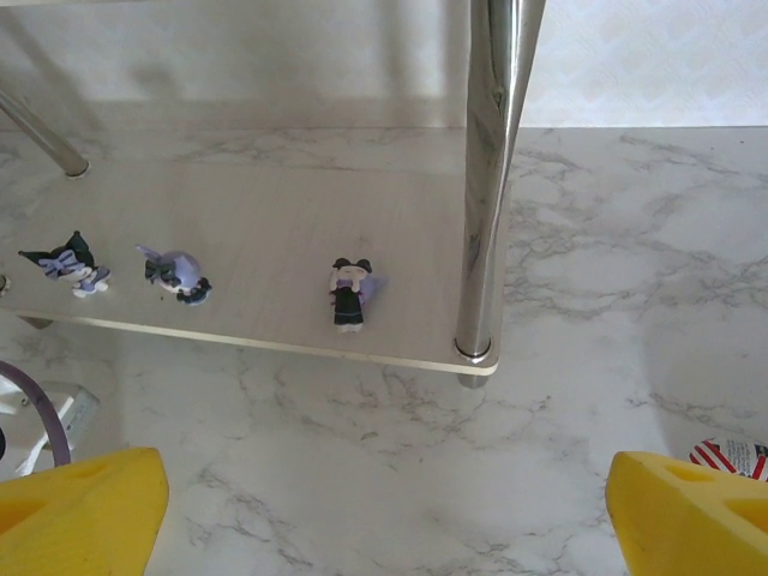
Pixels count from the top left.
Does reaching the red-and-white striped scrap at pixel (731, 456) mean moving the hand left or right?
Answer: Right
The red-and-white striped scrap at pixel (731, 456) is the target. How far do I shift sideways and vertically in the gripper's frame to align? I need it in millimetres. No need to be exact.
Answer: Right by 244 mm and down by 173 mm
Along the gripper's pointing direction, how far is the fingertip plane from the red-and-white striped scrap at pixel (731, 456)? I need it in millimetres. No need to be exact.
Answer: 186 mm
